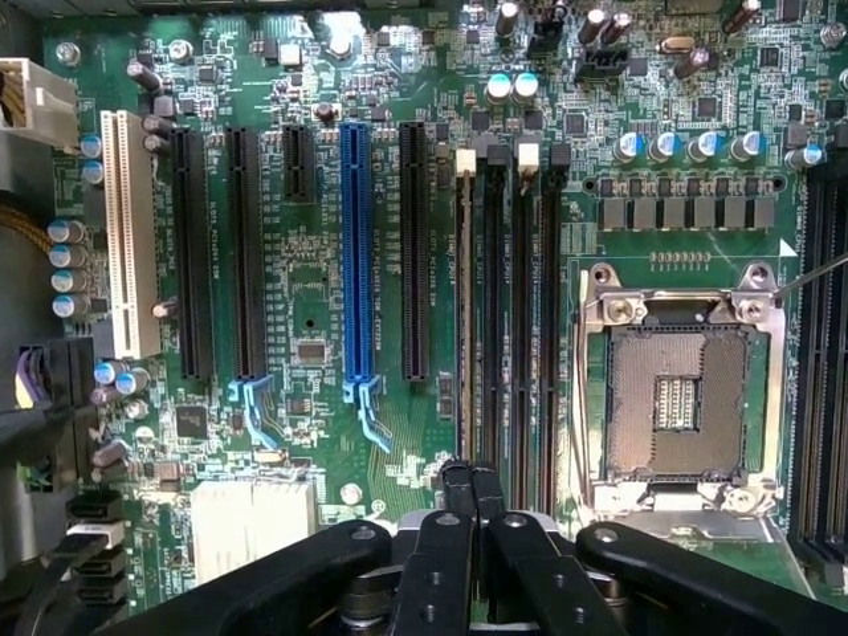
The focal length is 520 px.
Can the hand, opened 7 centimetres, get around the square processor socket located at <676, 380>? Yes
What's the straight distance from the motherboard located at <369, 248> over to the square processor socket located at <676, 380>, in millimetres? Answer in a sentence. Measured point to point, the motherboard located at <369, 248> and the square processor socket located at <676, 380> are 122 millimetres apart.
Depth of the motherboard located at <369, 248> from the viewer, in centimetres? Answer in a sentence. In this image, the depth of the motherboard located at <369, 248> is roughly 18.7 centimetres.
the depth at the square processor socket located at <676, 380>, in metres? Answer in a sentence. Relative to the camera, the square processor socket located at <676, 380> sits at a depth of 0.189 metres.
